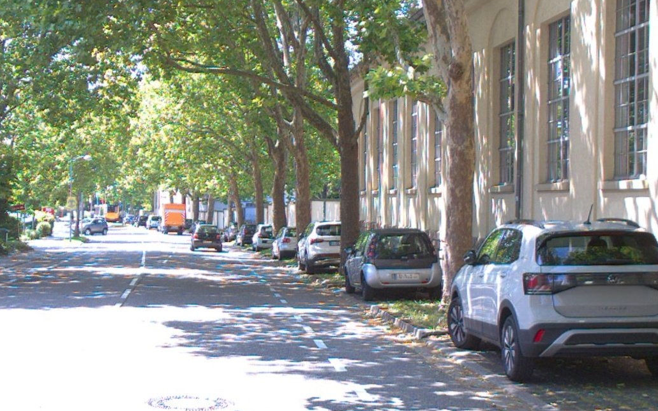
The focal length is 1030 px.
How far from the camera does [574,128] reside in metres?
20.2

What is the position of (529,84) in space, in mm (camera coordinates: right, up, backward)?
(4344, 2503, -22889)

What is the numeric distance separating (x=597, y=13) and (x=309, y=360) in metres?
10.0

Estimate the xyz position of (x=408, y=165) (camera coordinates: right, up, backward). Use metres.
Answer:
(2.76, 1.32, -36.54)

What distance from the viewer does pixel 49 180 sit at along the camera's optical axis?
77.1 m

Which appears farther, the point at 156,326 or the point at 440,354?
the point at 156,326

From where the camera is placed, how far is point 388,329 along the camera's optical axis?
16.1 meters

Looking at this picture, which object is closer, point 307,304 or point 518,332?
point 518,332

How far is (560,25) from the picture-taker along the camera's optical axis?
22.2 meters

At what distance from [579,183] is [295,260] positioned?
21.8 m

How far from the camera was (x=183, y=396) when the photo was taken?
9.51 m

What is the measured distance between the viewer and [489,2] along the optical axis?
26.0m

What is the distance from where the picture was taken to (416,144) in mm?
34279

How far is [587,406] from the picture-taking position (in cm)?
932

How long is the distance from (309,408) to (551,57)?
15059mm

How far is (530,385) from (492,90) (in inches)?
640

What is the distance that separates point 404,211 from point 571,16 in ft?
55.1

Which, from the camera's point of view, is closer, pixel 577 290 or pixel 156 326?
pixel 577 290

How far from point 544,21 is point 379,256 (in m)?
5.84

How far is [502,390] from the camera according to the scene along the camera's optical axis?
1032 centimetres

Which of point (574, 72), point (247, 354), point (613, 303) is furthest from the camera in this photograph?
point (574, 72)

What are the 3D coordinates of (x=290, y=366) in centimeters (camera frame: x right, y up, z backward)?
(-43, -173, -1156)

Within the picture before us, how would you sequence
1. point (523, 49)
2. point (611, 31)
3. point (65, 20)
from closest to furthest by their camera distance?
point (611, 31) → point (65, 20) → point (523, 49)
